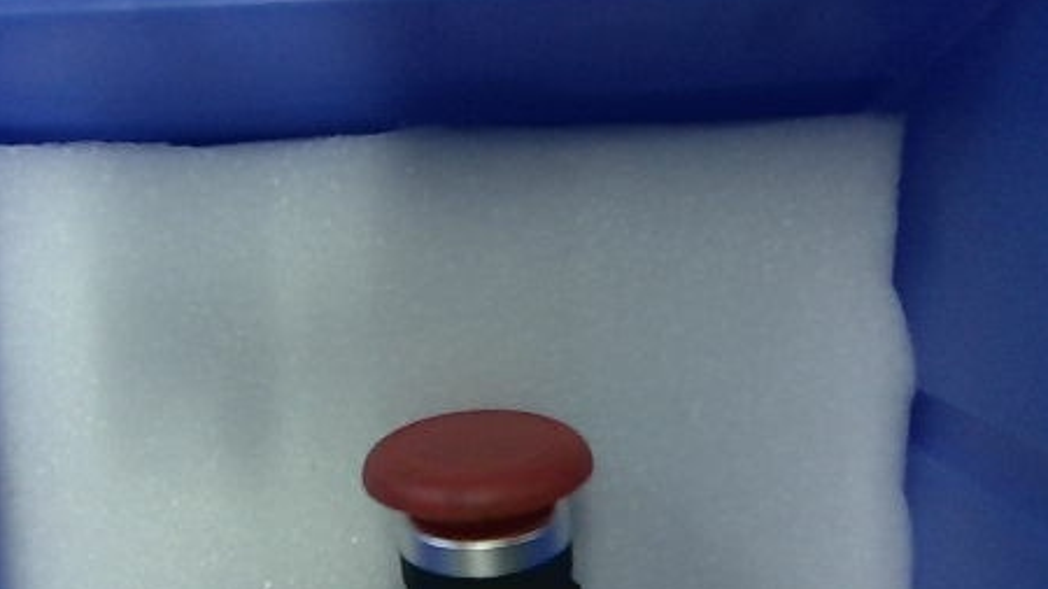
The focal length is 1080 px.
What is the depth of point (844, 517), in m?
0.204
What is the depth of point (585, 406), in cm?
20.2
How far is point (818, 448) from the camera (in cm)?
20.2
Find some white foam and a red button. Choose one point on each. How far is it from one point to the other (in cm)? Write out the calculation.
White foam: pixel (210, 320), depth ≈ 20.0 cm
Red button: pixel (476, 476), depth ≈ 16.9 cm
Gap across the image ≈ 5.2 cm
Depth gap = 20.0 - 16.9 = 3.1 cm
Distance = √(gap across the image² + depth gap²) = √(5.2² + 3.1²) = 6.1 cm
